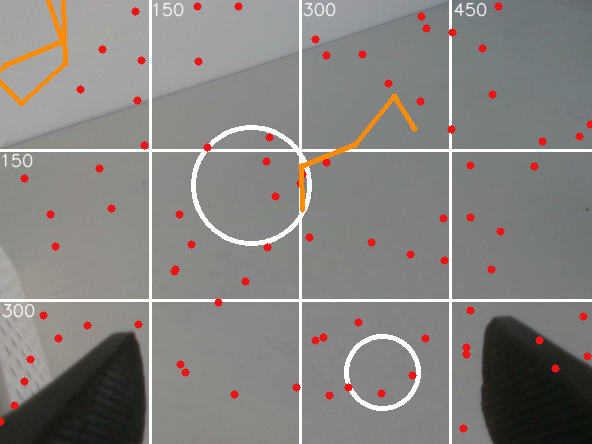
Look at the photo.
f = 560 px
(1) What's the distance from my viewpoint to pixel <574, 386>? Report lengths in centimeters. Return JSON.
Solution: {"answer_cm": 8.6}
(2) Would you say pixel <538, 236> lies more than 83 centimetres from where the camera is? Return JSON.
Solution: {"answer": false}
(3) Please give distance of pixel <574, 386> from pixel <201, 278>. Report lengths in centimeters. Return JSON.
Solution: {"answer_cm": 39.7}
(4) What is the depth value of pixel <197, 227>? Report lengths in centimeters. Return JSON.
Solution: {"answer_cm": 49.9}
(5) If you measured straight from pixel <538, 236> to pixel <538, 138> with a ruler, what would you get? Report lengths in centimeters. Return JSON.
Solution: {"answer_cm": 11.9}
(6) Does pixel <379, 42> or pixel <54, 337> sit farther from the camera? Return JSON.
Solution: {"answer": "pixel <379, 42>"}
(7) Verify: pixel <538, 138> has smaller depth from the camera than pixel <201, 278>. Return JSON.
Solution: {"answer": false}
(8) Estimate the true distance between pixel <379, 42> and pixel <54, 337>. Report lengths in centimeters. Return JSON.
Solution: {"answer_cm": 46.6}
